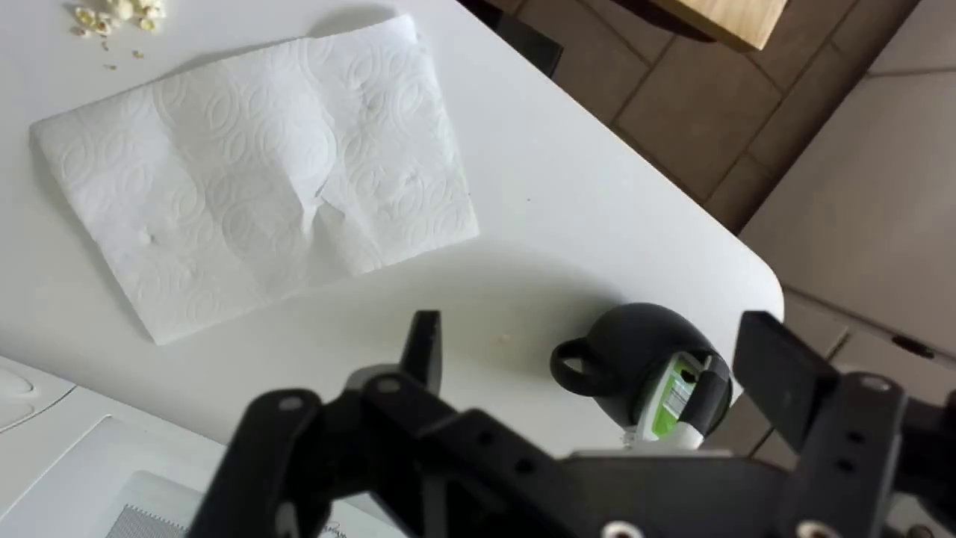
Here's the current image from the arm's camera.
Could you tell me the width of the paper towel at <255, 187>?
From the image, the width of the paper towel at <255, 187> is estimated at 17.8 cm.
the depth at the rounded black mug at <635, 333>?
The rounded black mug at <635, 333> sits 43.5 cm from the camera.
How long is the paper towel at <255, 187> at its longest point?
The longest side of the paper towel at <255, 187> is approximately 27.5 cm.
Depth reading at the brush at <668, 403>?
Along the camera's viewing axis, the brush at <668, 403> is 41.0 cm out.
